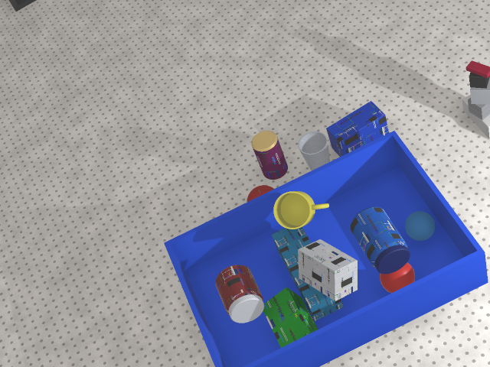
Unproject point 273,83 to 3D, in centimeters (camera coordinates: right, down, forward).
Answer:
(8.0, -27.7, 246.2)

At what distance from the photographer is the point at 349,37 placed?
98.19 inches

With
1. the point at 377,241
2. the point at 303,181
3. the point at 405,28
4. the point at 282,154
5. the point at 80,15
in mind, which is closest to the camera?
the point at 377,241

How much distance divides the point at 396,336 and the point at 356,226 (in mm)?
247

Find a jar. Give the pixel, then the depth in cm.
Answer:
(240,293), 189.5 cm

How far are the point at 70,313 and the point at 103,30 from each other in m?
1.038

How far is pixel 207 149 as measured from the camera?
2.374 metres

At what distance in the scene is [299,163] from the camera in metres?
2.259

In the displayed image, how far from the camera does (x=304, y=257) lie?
187.8cm

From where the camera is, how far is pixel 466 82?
2276 mm

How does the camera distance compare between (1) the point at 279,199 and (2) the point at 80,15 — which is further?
(2) the point at 80,15

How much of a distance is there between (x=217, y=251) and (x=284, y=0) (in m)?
0.912

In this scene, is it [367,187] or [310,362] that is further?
[367,187]

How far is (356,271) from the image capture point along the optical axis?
184.7 centimetres

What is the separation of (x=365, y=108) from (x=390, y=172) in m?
0.173

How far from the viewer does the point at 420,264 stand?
1.979 metres

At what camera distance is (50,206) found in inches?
94.40

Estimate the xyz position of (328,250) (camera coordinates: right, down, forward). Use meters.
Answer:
(0.176, 0.142, 1.877)
